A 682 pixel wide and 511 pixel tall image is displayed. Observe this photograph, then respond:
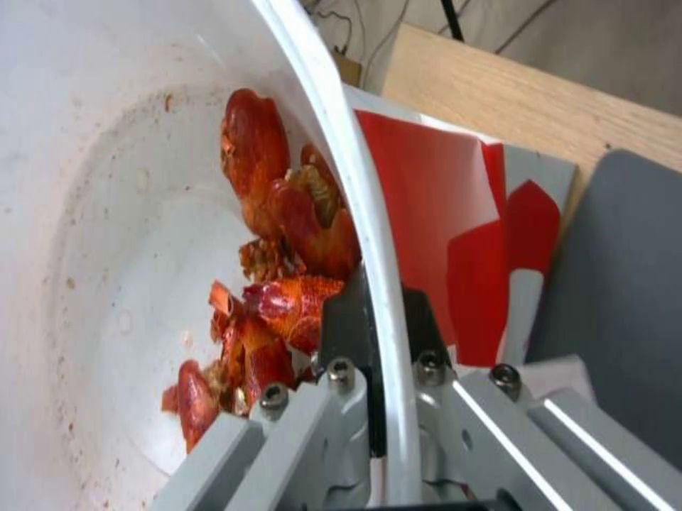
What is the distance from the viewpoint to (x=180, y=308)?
19.3 centimetres

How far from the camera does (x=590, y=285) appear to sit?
0.340m

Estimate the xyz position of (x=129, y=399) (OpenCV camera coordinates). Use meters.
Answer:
(-0.122, 0.062, 0.197)

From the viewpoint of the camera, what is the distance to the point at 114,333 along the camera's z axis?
0.644 feet

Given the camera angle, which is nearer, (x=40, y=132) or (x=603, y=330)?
(x=40, y=132)

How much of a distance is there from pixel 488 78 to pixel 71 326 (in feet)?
1.465

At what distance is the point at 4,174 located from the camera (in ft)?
0.544

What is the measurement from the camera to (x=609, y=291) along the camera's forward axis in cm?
32.7

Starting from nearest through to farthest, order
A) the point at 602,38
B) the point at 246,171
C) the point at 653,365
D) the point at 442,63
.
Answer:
1. the point at 246,171
2. the point at 653,365
3. the point at 442,63
4. the point at 602,38

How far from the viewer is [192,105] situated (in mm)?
175

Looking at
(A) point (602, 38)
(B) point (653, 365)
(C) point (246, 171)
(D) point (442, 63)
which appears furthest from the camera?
(A) point (602, 38)

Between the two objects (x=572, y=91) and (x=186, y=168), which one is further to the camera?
(x=572, y=91)

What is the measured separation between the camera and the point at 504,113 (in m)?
0.407

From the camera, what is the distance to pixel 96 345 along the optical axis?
7.69 inches

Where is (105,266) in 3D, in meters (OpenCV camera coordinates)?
(-0.132, 0.005, 0.192)

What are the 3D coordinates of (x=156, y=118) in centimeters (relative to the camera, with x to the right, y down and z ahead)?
(-9.6, -5.4, 17.8)

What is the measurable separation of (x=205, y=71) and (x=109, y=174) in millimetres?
71

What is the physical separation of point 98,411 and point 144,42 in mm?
154

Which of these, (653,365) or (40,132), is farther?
(653,365)

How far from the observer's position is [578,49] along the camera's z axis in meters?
0.979

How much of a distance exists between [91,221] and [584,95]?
0.428 m

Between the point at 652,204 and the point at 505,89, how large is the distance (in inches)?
6.78

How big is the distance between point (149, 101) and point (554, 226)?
368 millimetres
